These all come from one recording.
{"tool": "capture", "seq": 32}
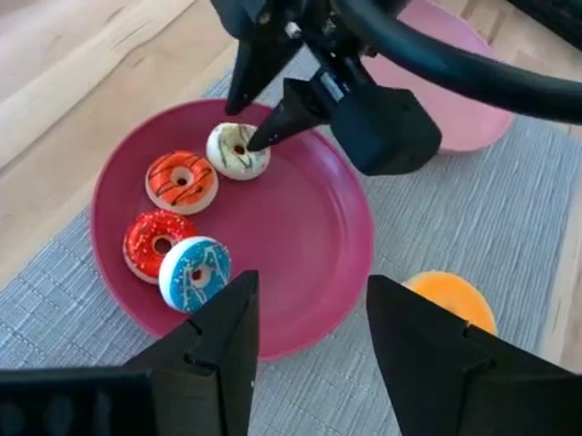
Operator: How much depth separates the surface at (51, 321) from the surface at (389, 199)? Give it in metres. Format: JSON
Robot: {"answer_m": 0.110}
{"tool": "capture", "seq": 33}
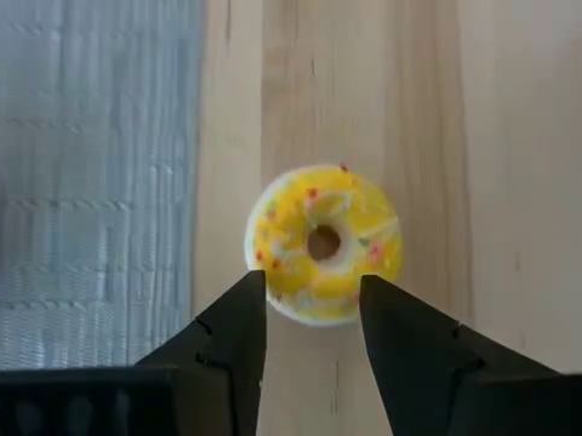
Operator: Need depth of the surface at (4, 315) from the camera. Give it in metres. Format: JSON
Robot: {"answer_m": 0.123}
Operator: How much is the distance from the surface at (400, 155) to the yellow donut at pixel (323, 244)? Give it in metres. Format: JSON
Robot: {"answer_m": 0.051}
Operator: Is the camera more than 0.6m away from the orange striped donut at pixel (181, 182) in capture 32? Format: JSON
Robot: {"answer": false}
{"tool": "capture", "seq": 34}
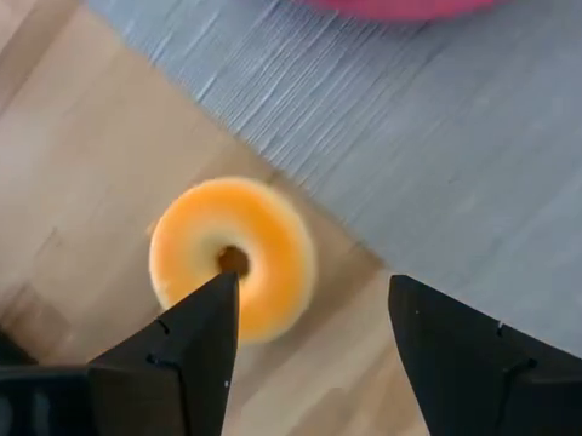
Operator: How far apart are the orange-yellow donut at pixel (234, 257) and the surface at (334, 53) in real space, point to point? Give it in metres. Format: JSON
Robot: {"answer_m": 0.124}
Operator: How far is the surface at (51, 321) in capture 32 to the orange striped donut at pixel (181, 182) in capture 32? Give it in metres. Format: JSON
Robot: {"answer_m": 0.130}
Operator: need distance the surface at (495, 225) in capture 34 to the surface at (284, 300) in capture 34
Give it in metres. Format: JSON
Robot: {"answer_m": 0.123}
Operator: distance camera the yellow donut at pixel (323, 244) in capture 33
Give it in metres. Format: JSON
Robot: {"answer_m": 0.128}
